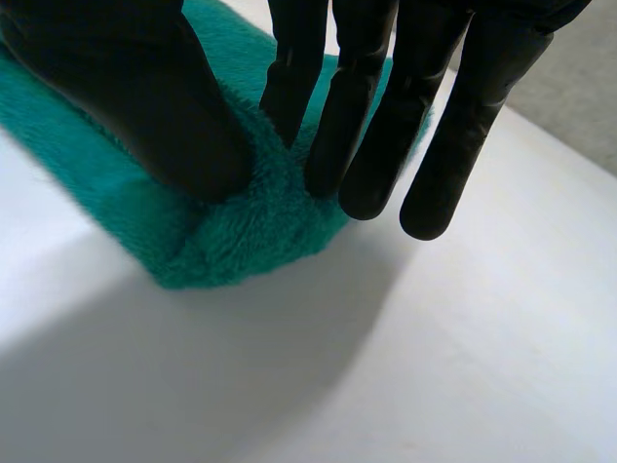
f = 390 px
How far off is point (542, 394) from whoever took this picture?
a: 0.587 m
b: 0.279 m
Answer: b: 0.279 m
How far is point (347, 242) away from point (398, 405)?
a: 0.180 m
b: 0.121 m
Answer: b: 0.121 m
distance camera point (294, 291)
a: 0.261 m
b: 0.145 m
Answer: a: 0.261 m
